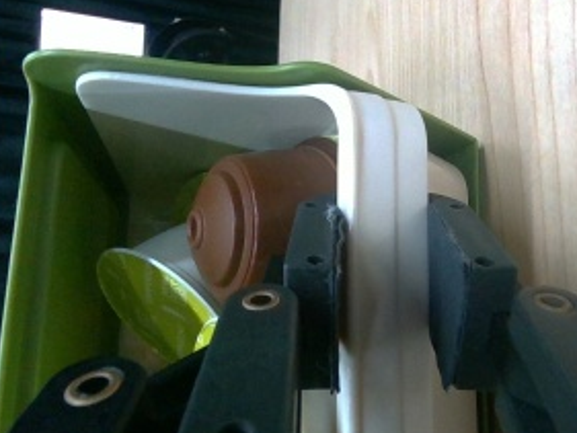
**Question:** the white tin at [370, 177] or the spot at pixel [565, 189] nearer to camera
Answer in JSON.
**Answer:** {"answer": "white tin at [370, 177]"}

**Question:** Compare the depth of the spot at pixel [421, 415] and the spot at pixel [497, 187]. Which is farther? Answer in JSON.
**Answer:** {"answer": "spot at pixel [497, 187]"}

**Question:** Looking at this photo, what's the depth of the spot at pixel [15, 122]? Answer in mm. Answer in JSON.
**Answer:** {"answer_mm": 2080}

